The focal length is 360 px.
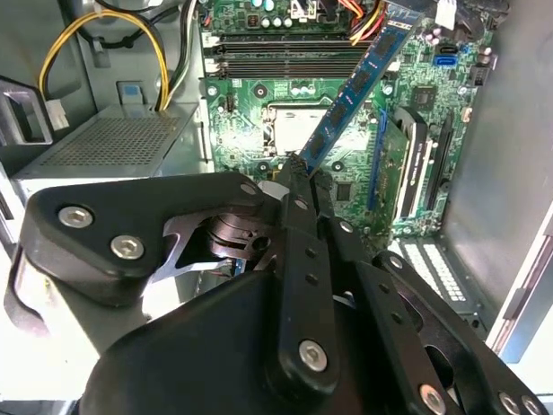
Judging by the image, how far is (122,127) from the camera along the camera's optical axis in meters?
0.283

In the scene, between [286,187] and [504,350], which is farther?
[504,350]

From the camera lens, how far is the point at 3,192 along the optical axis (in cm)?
20.0

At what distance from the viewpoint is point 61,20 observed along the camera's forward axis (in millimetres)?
276

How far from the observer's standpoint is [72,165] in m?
0.221

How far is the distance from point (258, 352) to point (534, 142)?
27.5 centimetres

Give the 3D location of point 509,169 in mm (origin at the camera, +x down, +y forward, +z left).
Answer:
(-30, 280, -185)

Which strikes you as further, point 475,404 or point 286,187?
point 286,187

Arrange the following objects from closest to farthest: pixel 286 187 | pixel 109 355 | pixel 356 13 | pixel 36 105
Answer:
pixel 109 355, pixel 286 187, pixel 36 105, pixel 356 13

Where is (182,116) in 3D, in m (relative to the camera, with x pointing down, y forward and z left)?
(-0.077, 0.300, 0.079)

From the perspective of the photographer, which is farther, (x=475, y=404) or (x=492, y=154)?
(x=492, y=154)

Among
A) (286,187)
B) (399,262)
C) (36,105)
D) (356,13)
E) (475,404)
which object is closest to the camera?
(475,404)

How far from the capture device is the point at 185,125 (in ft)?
0.933

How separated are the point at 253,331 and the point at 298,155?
0.110 metres

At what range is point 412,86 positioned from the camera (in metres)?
0.313

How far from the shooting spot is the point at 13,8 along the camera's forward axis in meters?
0.223

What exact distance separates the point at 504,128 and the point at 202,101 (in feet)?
0.853

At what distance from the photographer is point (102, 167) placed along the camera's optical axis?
218mm

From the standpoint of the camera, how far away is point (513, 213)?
0.277 metres

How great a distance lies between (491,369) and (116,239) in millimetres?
91

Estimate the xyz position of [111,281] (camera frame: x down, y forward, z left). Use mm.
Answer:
(14, 67, 31)

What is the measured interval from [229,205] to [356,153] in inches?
10.42

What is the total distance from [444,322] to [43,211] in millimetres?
101
